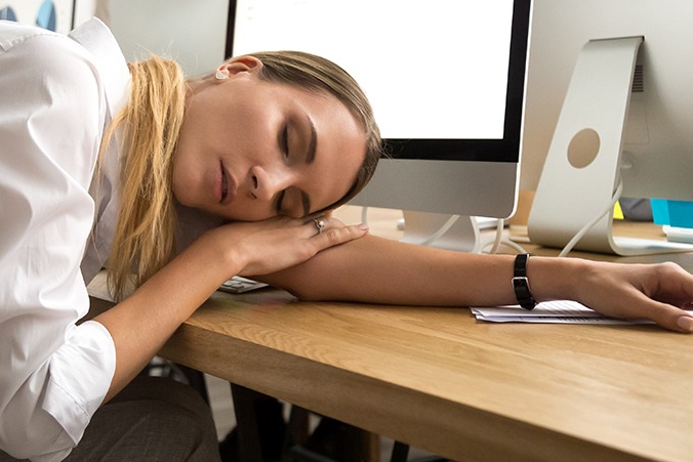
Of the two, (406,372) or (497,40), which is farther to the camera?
(497,40)

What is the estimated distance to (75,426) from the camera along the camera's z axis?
793mm

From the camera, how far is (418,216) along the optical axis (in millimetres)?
1383

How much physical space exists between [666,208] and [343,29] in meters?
0.61

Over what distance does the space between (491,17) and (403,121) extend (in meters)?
0.17

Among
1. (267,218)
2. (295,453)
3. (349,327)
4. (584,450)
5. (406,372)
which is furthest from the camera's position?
(295,453)

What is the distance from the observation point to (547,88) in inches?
56.8

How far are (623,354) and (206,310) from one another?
1.33ft

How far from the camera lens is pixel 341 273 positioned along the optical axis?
3.36 ft

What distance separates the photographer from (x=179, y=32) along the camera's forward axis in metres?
1.92

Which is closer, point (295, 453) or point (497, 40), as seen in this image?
point (497, 40)

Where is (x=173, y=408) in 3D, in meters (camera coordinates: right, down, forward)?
(-0.17, 0.17, 1.00)

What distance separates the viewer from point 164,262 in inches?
40.0

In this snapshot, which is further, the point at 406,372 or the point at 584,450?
the point at 406,372

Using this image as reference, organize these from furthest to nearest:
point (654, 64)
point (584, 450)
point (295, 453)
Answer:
point (295, 453)
point (654, 64)
point (584, 450)

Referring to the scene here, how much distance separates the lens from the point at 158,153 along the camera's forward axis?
3.12 ft

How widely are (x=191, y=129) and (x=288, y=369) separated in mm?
331

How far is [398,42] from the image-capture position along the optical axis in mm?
1255

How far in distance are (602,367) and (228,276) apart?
38 cm

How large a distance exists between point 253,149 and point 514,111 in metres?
0.32

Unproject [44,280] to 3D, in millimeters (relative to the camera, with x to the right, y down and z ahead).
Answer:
(-238, 39, 790)

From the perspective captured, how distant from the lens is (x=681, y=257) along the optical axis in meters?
1.29

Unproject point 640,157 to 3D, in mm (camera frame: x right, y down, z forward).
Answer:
(389, -99, 1369)
